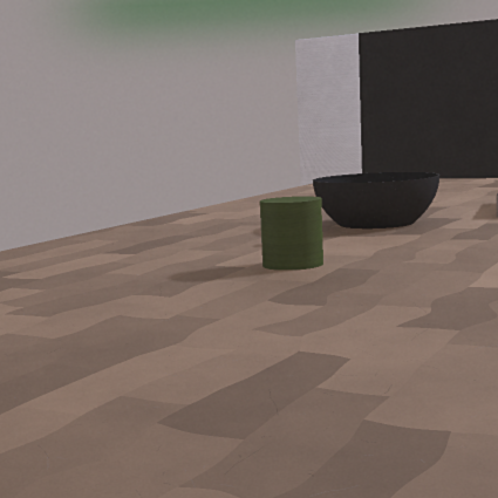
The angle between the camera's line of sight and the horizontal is 9°.
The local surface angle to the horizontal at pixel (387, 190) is 81°.
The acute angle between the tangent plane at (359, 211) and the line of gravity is 33°.
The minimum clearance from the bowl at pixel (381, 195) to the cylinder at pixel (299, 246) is 17 centimeters.
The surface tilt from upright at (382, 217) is 40°.
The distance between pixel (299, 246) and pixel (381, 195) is 22 centimeters.
